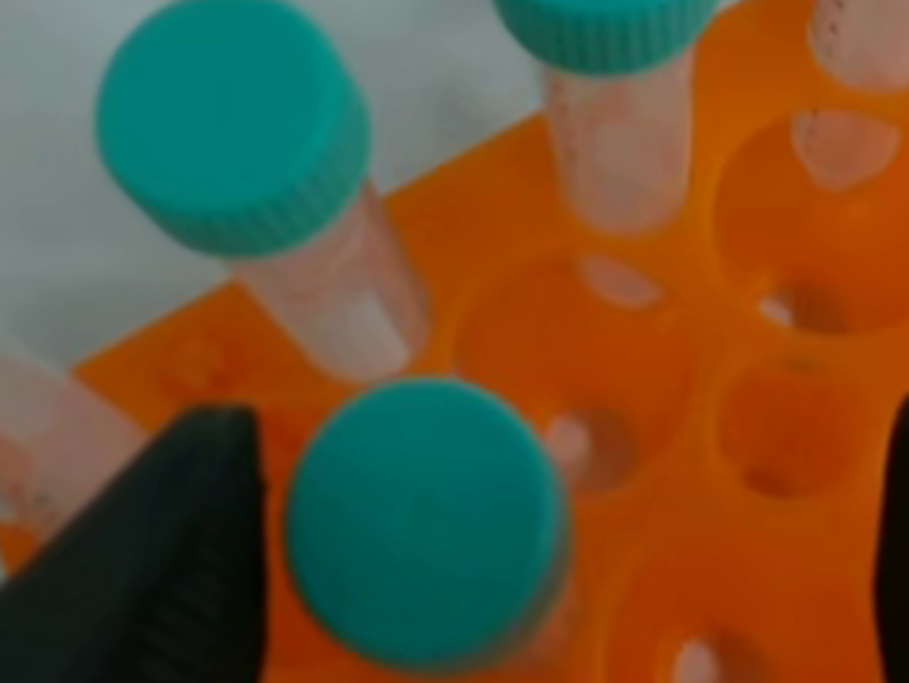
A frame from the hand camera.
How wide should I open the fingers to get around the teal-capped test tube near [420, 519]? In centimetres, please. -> Maybe 2.0 cm.
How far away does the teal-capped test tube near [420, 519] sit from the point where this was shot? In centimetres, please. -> Looks like 10.5 cm.
